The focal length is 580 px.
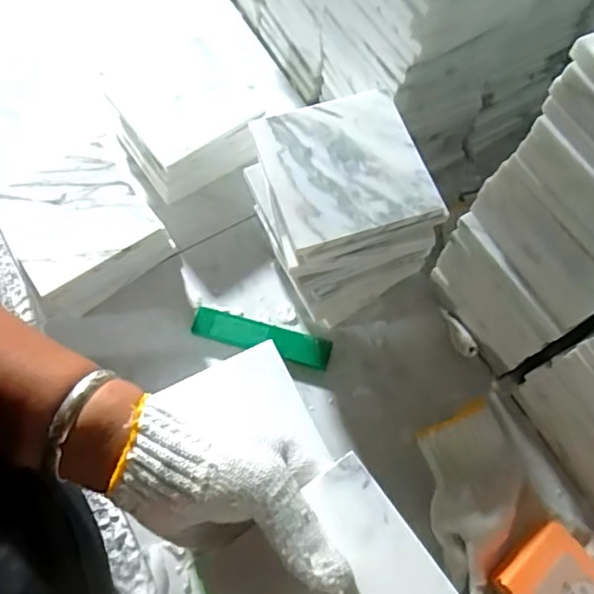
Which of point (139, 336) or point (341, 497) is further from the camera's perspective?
point (139, 336)

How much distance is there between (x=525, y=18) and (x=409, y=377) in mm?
285

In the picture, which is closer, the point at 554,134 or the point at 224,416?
the point at 554,134

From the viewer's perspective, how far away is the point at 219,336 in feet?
1.55

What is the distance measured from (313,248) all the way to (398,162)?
0.271 ft

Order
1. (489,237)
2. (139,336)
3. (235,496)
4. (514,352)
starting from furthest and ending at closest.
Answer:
(139,336)
(514,352)
(489,237)
(235,496)

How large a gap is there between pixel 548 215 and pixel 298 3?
308mm

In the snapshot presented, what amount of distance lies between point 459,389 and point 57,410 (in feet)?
1.01

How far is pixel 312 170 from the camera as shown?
0.38 meters

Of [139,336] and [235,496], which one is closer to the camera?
[235,496]

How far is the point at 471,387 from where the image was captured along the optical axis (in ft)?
1.53

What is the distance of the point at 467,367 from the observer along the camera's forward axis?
474 mm

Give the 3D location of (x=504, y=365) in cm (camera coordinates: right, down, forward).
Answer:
(16.2, 5.3, 45.0)

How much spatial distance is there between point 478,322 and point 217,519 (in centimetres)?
27.0

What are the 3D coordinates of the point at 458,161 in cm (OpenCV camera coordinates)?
(15.4, -13.0, 55.2)

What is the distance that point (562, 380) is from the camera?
1.268ft

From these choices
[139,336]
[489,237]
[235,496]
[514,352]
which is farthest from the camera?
[139,336]

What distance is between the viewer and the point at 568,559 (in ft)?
1.26

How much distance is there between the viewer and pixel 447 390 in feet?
1.54

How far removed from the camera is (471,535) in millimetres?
389

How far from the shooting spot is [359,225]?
36.1 cm

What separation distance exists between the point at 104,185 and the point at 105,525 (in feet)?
0.85

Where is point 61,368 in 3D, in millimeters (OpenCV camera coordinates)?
(-124, 38, 303)
